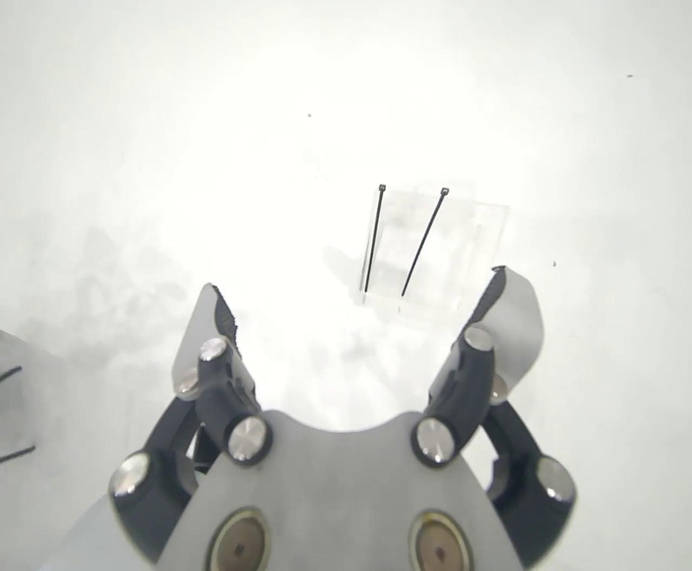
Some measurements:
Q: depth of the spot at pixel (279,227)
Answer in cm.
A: approximately 23.9 cm
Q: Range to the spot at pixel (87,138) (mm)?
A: approximately 269 mm
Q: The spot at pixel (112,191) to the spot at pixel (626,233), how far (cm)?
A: approximately 49.2 cm
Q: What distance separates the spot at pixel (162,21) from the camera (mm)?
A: approximately 231 mm
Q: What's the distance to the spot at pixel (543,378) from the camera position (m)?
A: approximately 0.209 m
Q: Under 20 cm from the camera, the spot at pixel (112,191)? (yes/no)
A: no
